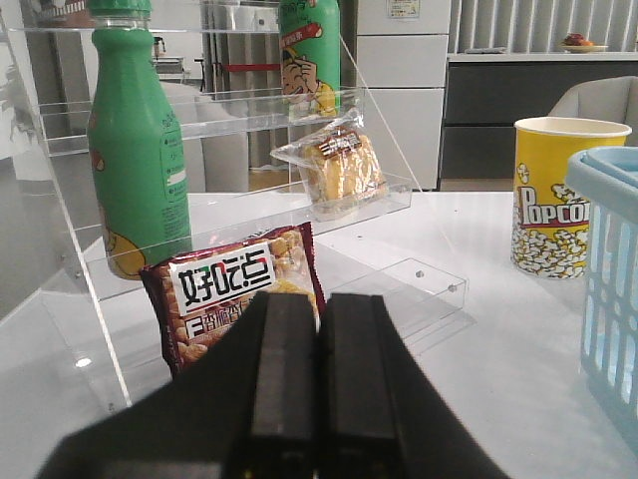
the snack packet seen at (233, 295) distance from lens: 36.3 centimetres
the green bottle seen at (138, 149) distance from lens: 34.4 centimetres
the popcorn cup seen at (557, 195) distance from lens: 54.9 centimetres
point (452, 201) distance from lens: 87.8 centimetres
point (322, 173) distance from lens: 48.1 centimetres
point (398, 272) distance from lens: 60.9 centimetres
